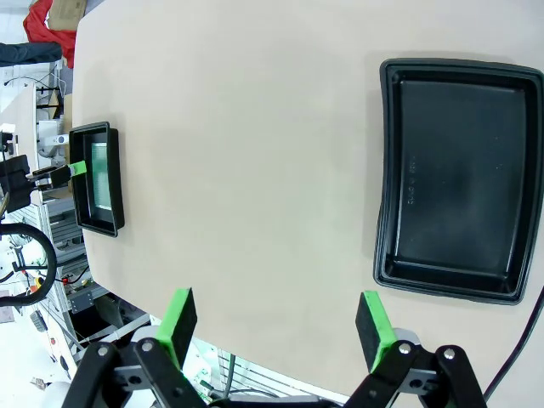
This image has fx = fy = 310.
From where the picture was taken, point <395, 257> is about 265 millimeters away.
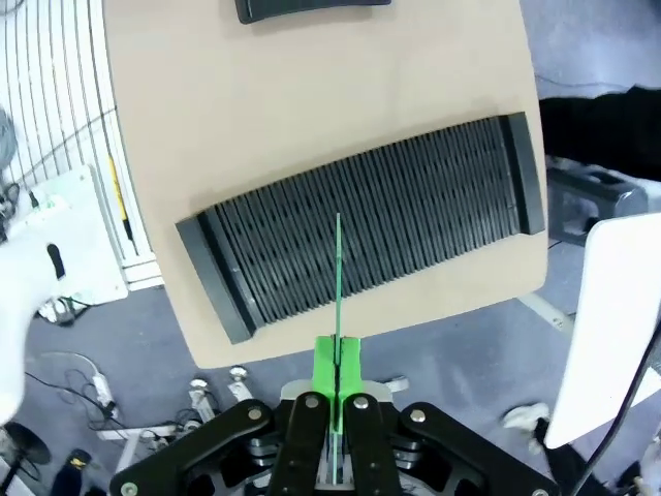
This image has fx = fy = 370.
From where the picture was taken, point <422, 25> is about 427 millimeters away.
